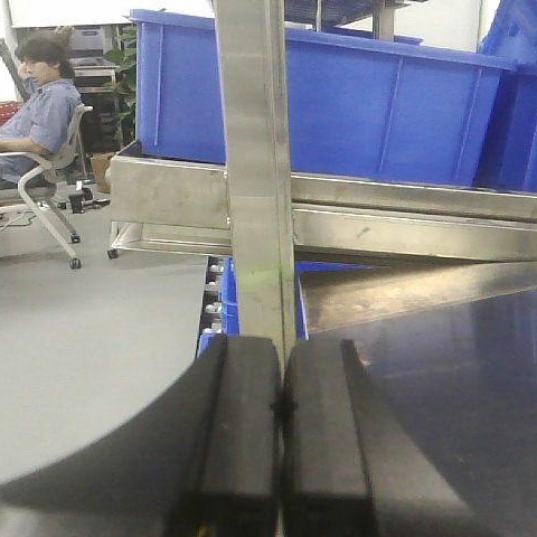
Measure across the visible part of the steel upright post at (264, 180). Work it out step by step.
Real span ≈ 6.4 cm
Edges: (227, 183), (290, 179)
Apparent span = √((290 − 227)² + (183 − 179)²) = 63 px
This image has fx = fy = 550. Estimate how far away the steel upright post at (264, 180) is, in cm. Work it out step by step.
Depth = focal length × real span / apparent span = 550 × 6.4 / 63 = 55.9 cm
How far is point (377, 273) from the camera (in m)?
0.593
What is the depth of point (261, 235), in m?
0.567
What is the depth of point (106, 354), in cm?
201.5
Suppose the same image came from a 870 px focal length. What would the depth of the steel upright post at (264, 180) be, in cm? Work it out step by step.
Depth = focal length × real span / apparent span = 870 × 6.4 / 63 = 88.4 cm
